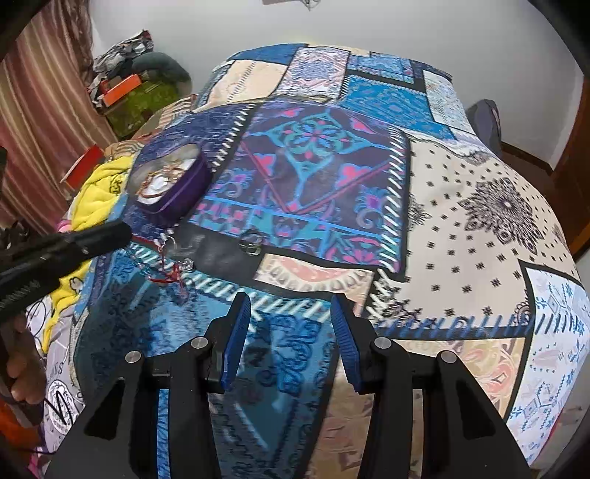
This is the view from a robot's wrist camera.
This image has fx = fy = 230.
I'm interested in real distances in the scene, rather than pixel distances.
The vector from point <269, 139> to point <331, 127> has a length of 7 centimetres.
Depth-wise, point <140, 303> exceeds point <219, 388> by 10 centimetres.
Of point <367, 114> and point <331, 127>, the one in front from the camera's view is point <331, 127>.
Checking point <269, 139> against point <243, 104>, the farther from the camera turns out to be point <243, 104>.
